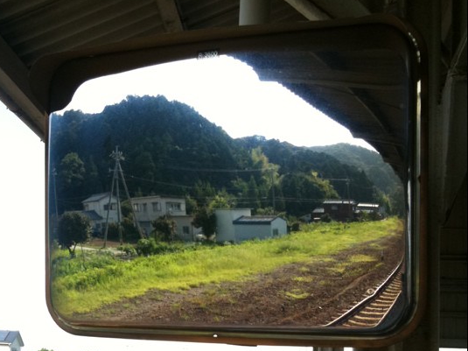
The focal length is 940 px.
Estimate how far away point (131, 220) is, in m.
1.795
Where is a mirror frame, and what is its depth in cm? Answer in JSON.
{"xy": [187, 44], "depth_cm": 175.8}
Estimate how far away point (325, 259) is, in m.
1.660
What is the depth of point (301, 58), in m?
1.726
